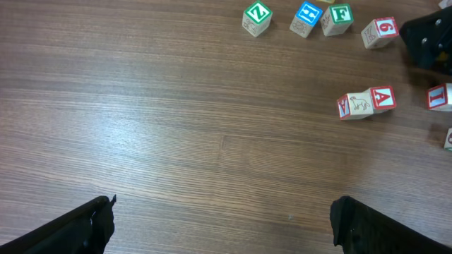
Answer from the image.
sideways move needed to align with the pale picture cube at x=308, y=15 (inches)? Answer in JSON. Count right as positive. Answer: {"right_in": 4.5}
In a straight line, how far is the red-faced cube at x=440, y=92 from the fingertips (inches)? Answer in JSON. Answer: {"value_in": 14.3}
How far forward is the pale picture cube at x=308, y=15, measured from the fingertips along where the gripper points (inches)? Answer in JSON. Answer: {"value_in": 11.3}
